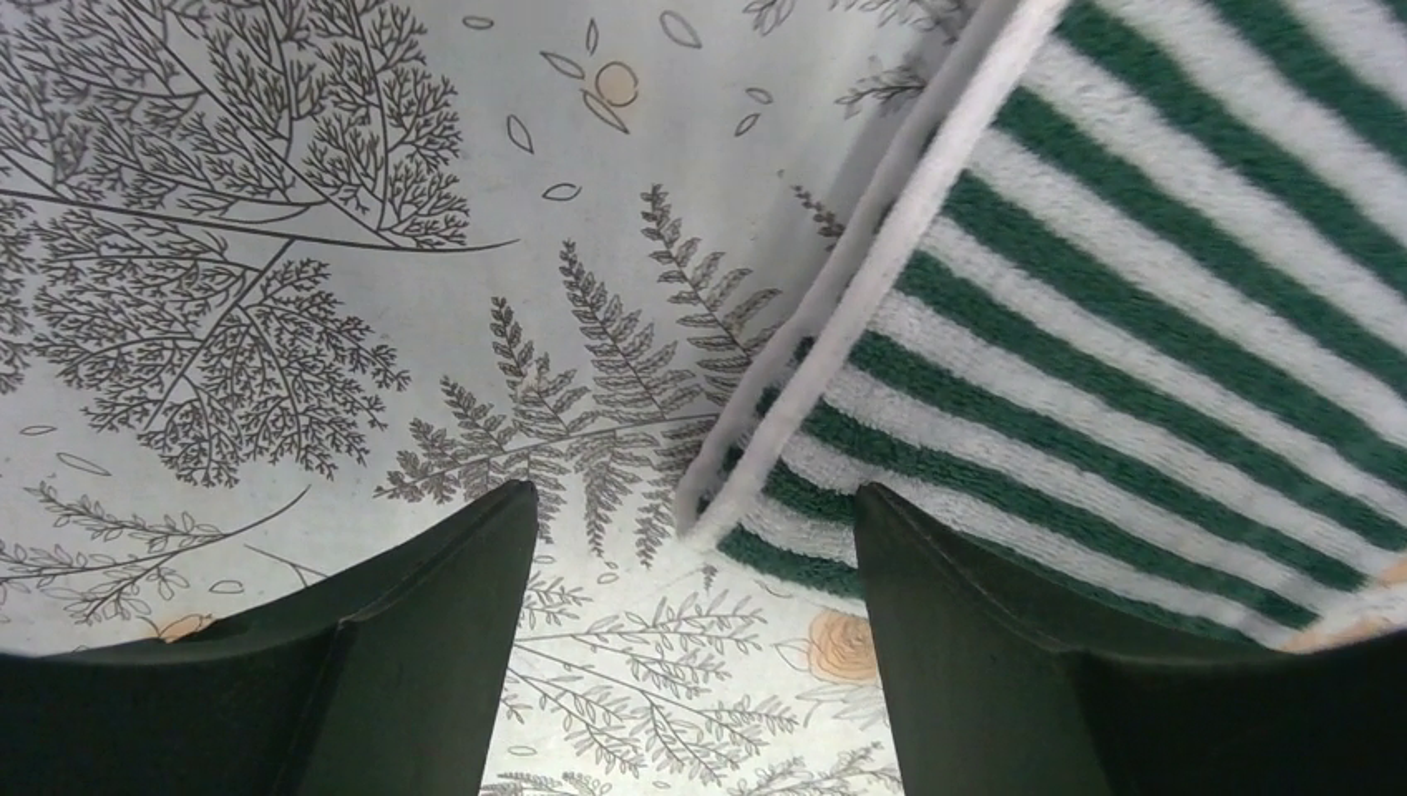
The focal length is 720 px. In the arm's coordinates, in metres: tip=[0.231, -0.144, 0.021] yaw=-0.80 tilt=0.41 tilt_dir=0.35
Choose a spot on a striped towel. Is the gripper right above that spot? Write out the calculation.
Striped towel: pixel (1100, 364)
Where the gripper would land: (681, 451)
Error right in the image ≈ 0.099 m
Error up in the image ≈ 0.018 m
Image right, in the arm's axes = (cos(yaw), sin(yaw)) = (cos(-0.80), sin(-0.80)) = (0.697, -0.717)
Image up, in the arm's axes = (-sin(yaw), cos(yaw)) = (0.717, 0.697)
Move = error right × image right + error up × image up = 0.099 × (0.697, -0.717) + 0.018 × (0.717, 0.697) = (0.082, -0.058) m
Goal = tip + move = (0.231, -0.144) + (0.082, -0.058) = (0.313, -0.202) m
Length of the move = √(0.082² + (-0.058)²) = 0.100 m
Lined up (within 0.02 m)? 0.100 ≥ 0.02, so no
